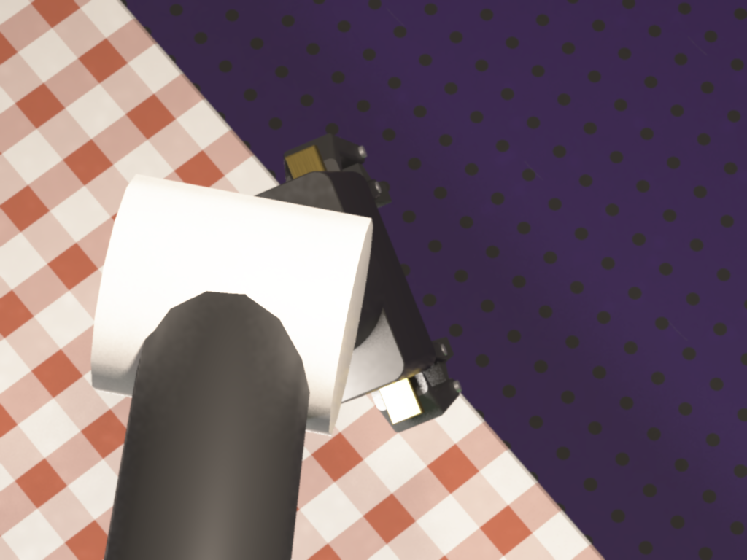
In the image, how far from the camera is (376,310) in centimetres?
103.3

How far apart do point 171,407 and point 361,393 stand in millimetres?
191

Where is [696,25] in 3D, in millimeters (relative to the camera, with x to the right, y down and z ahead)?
(282, -222, 2649)

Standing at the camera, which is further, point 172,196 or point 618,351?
point 618,351

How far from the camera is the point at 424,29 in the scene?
2645 mm

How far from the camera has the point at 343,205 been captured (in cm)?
105.2

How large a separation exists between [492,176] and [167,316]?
170.7 cm

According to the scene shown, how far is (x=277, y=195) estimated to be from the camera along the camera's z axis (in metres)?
1.053

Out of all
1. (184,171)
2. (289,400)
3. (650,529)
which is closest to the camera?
(289,400)

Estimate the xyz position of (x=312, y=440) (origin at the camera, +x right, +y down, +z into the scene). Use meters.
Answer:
(-0.031, 0.082, 1.538)

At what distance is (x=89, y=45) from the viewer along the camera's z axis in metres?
1.614

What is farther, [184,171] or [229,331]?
[184,171]

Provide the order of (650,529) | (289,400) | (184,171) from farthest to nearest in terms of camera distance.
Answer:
(650,529)
(184,171)
(289,400)

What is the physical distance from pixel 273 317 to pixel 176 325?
29 millimetres

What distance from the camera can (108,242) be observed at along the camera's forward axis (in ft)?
5.166

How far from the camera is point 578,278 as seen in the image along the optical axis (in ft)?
8.414

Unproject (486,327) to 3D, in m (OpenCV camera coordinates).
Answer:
(0.095, 0.040, 2.548)

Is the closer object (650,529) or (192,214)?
(192,214)

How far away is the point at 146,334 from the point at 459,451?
2.122 ft

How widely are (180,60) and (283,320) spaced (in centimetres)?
174.9

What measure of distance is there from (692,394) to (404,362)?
150.6 cm

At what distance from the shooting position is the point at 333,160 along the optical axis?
3.668ft

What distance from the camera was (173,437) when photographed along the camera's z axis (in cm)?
85.6
